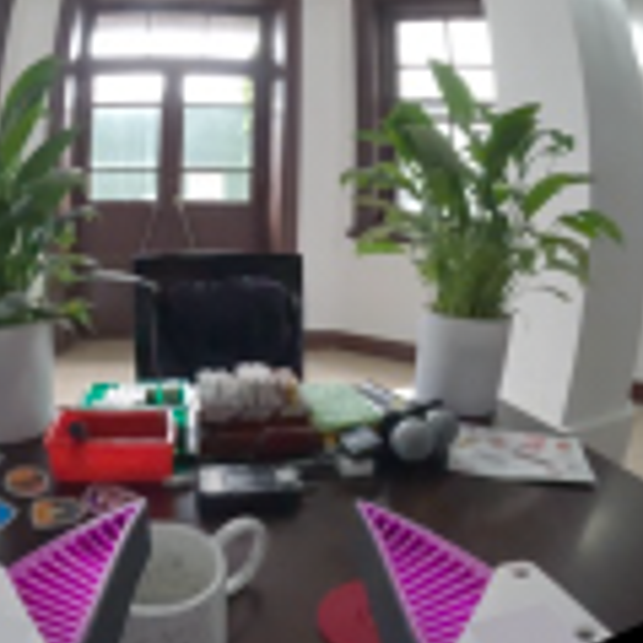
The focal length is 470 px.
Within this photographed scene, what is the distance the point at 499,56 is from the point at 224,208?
2.606m

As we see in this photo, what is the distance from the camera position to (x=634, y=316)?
1344 mm

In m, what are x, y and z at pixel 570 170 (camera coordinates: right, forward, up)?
(0.764, 1.221, 0.442)

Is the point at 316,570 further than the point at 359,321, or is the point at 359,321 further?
the point at 359,321

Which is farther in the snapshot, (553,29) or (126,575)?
(553,29)

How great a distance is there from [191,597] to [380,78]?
3.704m

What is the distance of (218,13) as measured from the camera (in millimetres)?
3178

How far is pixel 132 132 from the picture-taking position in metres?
3.230

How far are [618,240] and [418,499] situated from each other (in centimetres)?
59.6

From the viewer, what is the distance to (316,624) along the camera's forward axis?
304mm

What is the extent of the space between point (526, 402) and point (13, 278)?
1.449 m

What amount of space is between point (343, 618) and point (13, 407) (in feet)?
1.524

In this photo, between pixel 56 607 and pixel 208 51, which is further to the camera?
pixel 208 51

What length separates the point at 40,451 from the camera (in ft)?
1.639

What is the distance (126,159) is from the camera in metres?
3.267

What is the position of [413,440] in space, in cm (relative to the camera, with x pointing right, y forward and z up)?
(11.2, 54.1, -13.9)

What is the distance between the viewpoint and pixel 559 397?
4.298 ft

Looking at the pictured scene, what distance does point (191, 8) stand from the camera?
3.094m

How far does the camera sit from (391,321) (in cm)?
354.3

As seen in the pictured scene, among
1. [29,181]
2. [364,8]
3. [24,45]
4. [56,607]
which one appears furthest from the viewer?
[364,8]

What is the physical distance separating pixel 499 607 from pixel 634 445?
2697 millimetres

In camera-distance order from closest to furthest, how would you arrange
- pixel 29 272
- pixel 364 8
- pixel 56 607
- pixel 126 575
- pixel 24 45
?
1. pixel 56 607
2. pixel 126 575
3. pixel 29 272
4. pixel 24 45
5. pixel 364 8

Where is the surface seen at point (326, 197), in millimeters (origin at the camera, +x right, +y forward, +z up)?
(57, 3435, 919)
